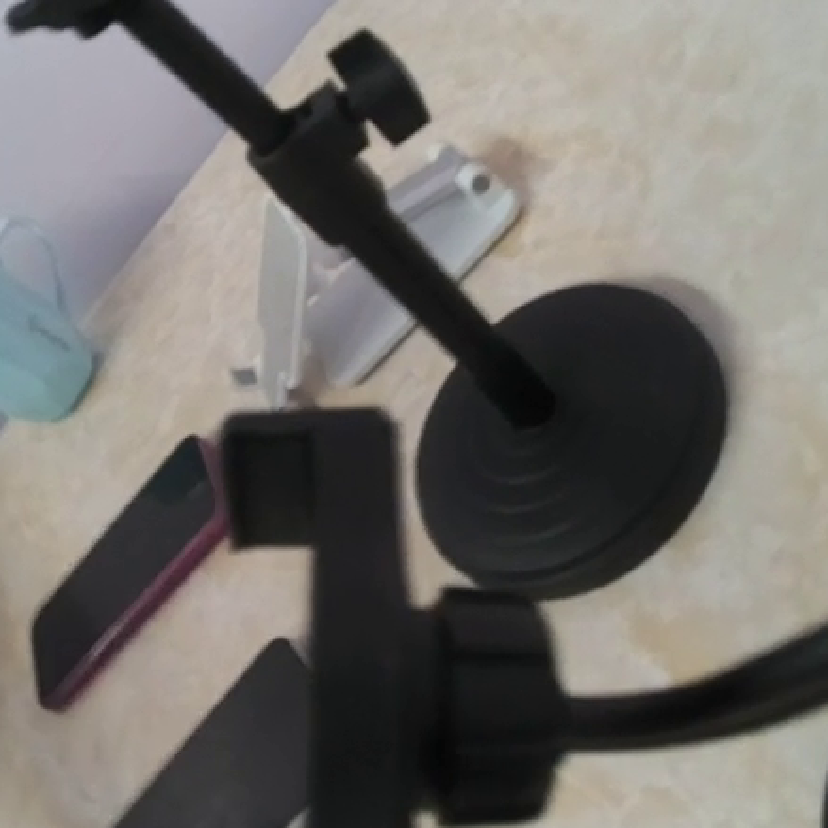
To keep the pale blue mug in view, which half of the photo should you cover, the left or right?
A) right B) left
A
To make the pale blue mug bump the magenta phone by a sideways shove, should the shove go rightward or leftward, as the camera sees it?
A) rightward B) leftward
A
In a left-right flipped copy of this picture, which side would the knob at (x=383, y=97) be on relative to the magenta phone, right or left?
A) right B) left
B
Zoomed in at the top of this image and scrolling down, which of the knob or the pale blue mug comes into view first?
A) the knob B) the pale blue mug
A
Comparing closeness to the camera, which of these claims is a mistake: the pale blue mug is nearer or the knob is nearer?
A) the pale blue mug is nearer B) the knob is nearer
A
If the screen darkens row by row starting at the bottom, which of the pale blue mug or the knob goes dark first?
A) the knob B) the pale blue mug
B
